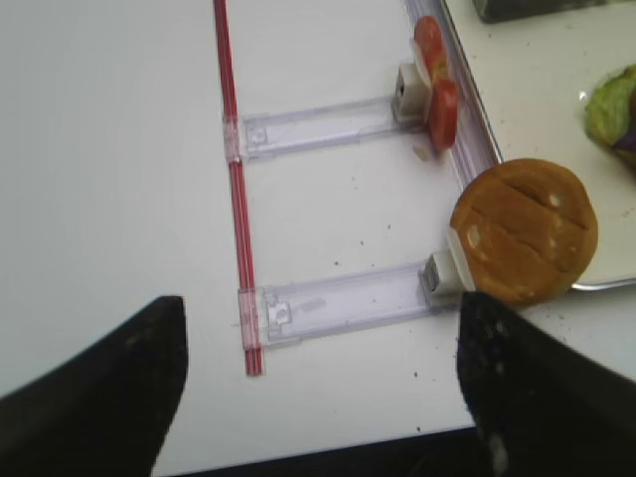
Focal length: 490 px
estimated depth of the spot at pixel x=83, y=330 - 32.4 cm
estimated depth of the spot at pixel x=373, y=230 - 34.2 cm
estimated depth of the spot at pixel x=57, y=35 - 43.3 cm
